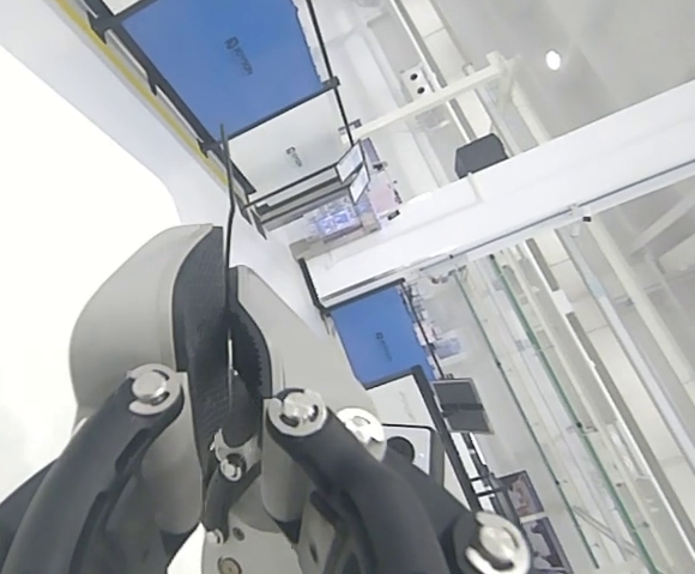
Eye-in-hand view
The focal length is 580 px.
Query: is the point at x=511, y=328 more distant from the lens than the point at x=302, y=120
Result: yes
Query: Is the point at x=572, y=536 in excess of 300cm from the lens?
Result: yes
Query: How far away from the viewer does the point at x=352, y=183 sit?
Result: 401cm
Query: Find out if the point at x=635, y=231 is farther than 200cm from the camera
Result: yes
